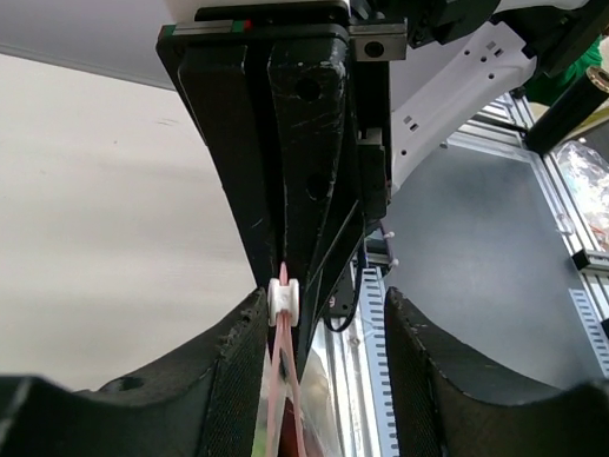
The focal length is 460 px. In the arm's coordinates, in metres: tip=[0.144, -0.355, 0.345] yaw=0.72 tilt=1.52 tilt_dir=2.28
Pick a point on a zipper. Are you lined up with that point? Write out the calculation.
Zipper: at (284, 302)
Going straight down, the gripper lands at: (295, 340)
Offset right in the picture ≈ -0.008 m
Offset up in the picture ≈ 0.009 m
Picture right, in the arm's axes = (cos(yaw), sin(yaw)) = (cos(0.72), sin(0.72)) = (0.752, 0.659)
Picture up, in the arm's axes = (-sin(yaw), cos(yaw)) = (-0.659, 0.752)
Move = offset right · picture right + offset up · picture up = -0.008 · (0.752, 0.659) + 0.009 · (-0.659, 0.752) = (-0.012, 0.001) m
New position = tip + move = (0.144, -0.355) + (-0.012, 0.001) = (0.132, -0.354) m
Length of the move = √((-0.012)² + 0.001²) = 0.012 m
Lined up (within 0.02 m)? 0.012 < 0.02, so yes
